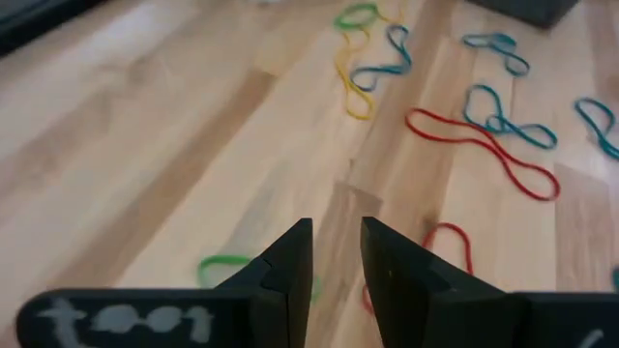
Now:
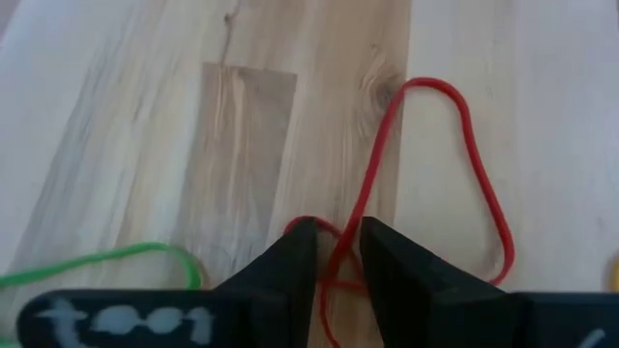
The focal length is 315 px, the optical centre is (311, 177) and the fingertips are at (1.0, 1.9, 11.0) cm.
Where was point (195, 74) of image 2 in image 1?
[331, 185]
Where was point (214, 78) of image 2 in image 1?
[340, 190]
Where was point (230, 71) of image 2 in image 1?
[349, 188]
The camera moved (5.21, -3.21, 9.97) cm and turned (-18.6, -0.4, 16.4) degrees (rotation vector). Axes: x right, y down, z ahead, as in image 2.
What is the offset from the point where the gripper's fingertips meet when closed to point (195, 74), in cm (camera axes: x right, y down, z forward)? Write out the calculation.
Same point in image 1: (331, 185)
Lens distortion: small
Without the rotation = (331, 185) rotated by (18.6, 0.4, -16.4) degrees = (321, 74)
Disparity in x = 321 - 195 = 126 px
Pixels from centre = 321 - 311 = 10 px
Depth = (focal length * move right - pixels from centre * move ahead) / disparity = (315 * 5.21 - 10 * 9.97) / 126 = (1641.15 - 99.7) / 126 = 1541.45 / 126 = 12.2 cm
Right of the camera = (x - centre x) * depth / focal length = (195 - 311) * 12.2 / 315 = -4.5 cm
Down from the camera = (y - centre y) * depth / focal length = (74 - 177) * 12.2 / 315 = -4.0 cm
Offset = (right, down, depth) - fingertips = (-4.5, -4.0, 12.2) - (1.0, 1.9, 11.0) = (-5.5, -5.9, 1.2) cm
Is that point where the fingertips would close? no
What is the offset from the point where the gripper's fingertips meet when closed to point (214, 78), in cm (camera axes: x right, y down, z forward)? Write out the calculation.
Same point in image 1: (340, 190)
Lens distortion: small
Without the rotation = (340, 190) rotated by (18.6, 0.4, -16.4) degrees = (331, 77)
Disparity in x = 331 - 214 = 117 px
Pixels from centre = 331 - 311 = 20 px
Depth = (focal length * move right - pixels from centre * move ahead) / disparity = (315 * 5.21 - 20 * 9.97) / 117 = (1641.15 - 199.4) / 117 = 1441.75 / 117 = 12.3 cm
Right of the camera = (x - centre x) * depth / focal length = (214 - 311) * 12.3 / 315 = -3.8 cm
Down from the camera = (y - centre y) * depth / focal length = (78 - 177) * 12.3 / 315 = -3.9 cm
Offset = (right, down, depth) - fingertips = (-3.8, -3.9, 12.3) - (1.0, 1.9, 11.0) = (-4.8, -5.8, 1.3) cm
Is that point where the fingertips would close? no
